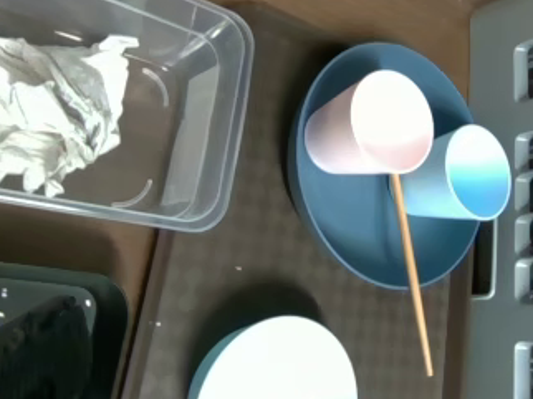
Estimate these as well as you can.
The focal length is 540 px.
Operator: From the camera's point of view, which way should the gripper move to get away from the light-blue cup seen at (x=470, y=194), right or left?
(1) left
(2) right
Robot: (1) left
Operator: When packing items in order from the camera's right side to its left side, would the gripper be packed before the light-blue cup seen at (x=470, y=194)?
(1) yes
(2) no
Robot: (2) no
